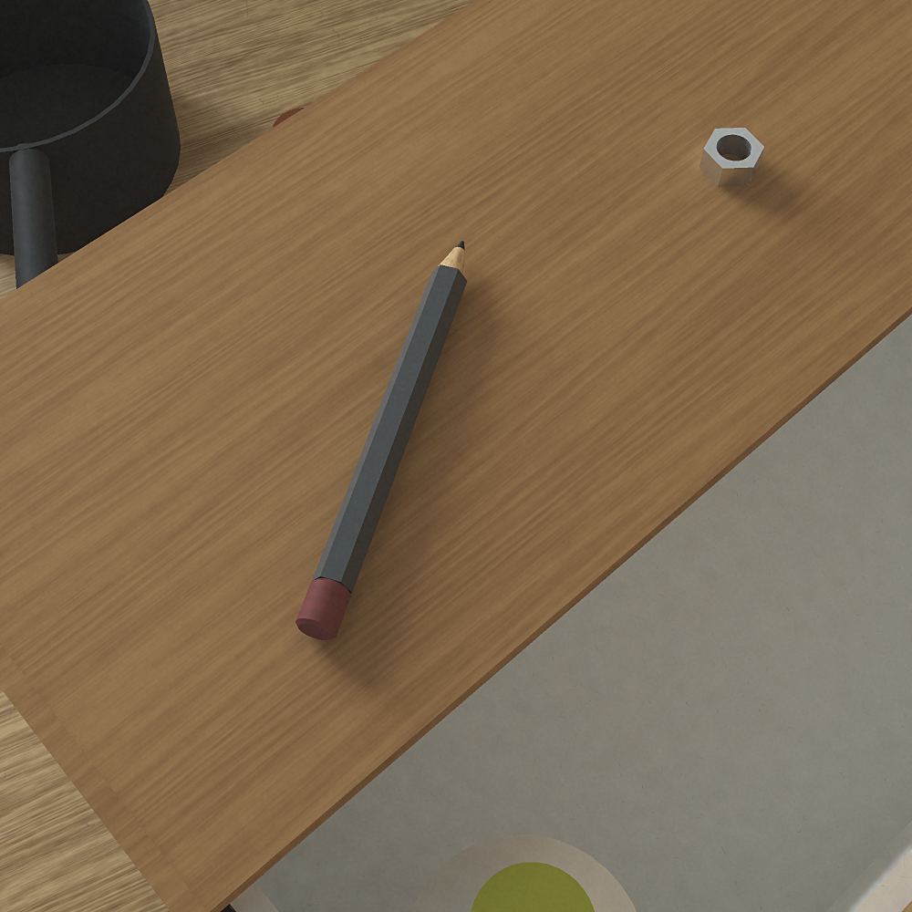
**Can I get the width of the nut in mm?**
The real-world width of the nut is close to 17 millimeters.

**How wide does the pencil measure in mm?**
The true width of the pencil is 10 millimeters.

